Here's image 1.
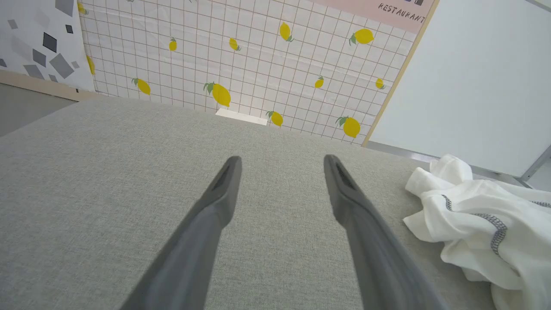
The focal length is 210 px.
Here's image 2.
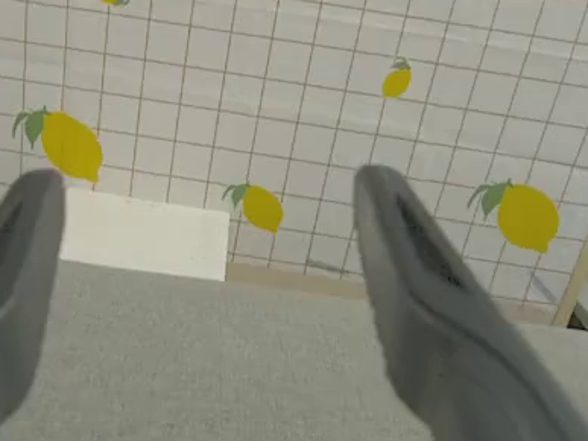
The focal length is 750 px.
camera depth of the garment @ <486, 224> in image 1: 19.0 centimeters
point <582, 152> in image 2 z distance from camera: 96.1 centimeters
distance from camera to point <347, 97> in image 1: 87.1 centimeters
